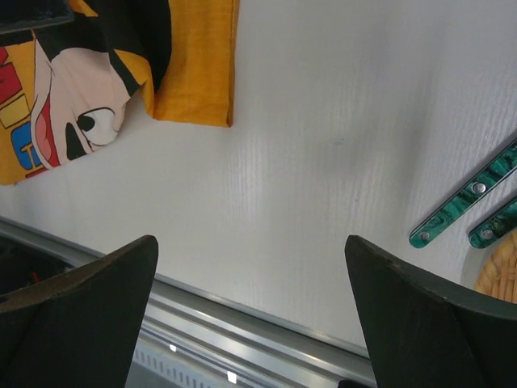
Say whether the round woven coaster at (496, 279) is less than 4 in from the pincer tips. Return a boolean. false
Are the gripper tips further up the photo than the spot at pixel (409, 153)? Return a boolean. false
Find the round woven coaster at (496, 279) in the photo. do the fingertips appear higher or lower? higher
